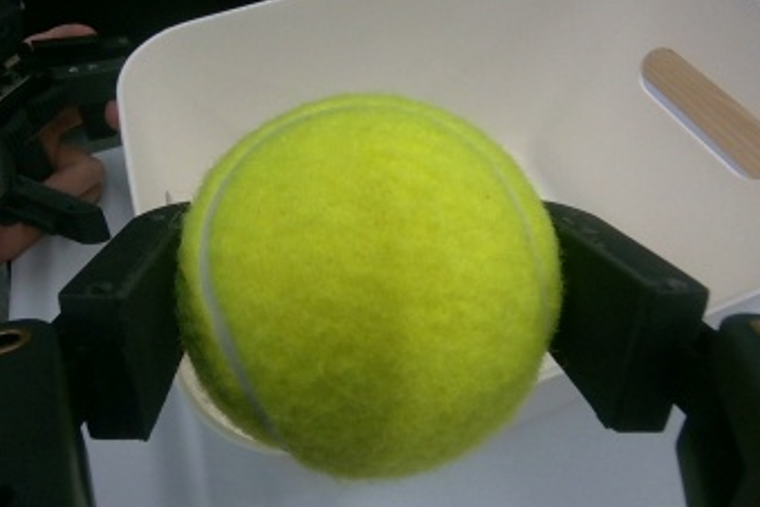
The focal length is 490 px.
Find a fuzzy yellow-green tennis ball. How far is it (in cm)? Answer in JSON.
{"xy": [368, 283], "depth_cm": 7.2}
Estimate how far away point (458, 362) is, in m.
0.075
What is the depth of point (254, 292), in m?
0.075
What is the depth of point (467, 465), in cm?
24.5
